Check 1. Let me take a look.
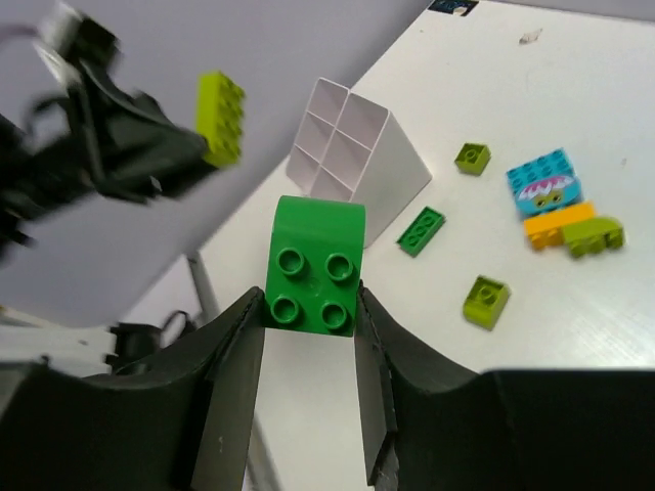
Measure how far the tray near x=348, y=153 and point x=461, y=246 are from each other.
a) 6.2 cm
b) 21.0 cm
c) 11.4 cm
b)
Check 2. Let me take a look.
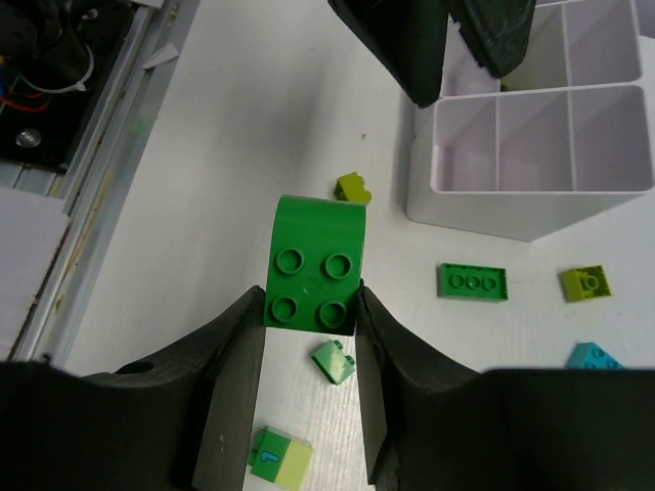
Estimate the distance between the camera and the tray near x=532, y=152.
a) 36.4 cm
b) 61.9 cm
a)
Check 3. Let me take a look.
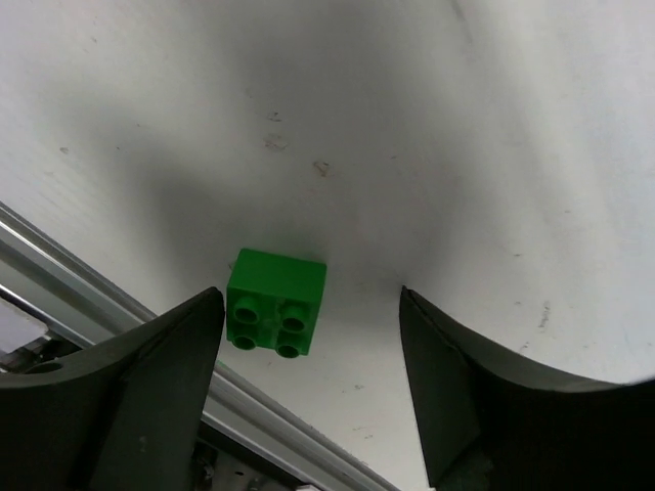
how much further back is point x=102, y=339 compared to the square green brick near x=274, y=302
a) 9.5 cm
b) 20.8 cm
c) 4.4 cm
c)
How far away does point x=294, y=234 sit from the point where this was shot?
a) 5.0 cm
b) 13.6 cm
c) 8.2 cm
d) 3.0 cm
b)
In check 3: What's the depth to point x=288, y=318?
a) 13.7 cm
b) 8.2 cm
a)
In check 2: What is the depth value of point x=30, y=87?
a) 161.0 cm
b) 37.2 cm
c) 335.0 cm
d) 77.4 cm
b)
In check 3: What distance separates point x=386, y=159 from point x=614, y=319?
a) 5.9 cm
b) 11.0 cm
b)
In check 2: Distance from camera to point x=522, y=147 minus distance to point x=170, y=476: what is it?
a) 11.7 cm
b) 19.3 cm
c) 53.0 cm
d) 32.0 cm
d)
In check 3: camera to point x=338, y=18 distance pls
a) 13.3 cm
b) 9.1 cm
b)
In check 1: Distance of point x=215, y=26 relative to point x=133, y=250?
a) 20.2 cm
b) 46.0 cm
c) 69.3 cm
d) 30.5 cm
b)
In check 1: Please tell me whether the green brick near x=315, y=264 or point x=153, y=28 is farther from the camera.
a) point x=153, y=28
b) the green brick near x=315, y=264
a)
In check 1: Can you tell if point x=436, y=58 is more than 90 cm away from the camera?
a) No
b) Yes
a)
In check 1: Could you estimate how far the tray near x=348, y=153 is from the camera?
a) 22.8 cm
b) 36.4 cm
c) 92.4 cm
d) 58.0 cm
d)
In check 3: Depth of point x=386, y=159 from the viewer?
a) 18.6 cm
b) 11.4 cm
b)
